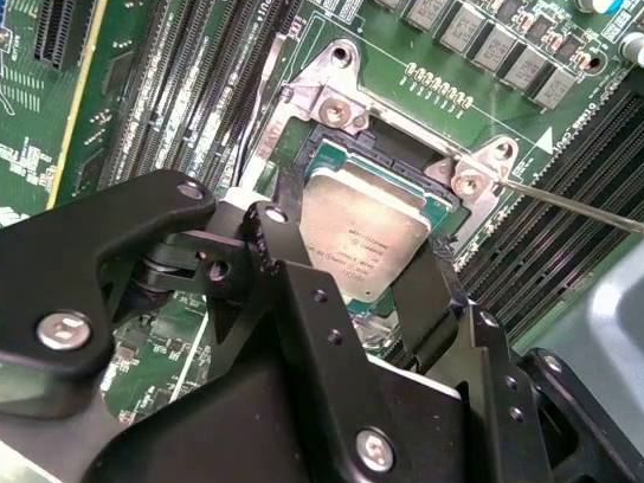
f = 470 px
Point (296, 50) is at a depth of 13 cm.
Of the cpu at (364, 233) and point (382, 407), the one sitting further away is the cpu at (364, 233).
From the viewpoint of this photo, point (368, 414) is 7 cm away.
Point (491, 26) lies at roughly 12 cm from the camera.
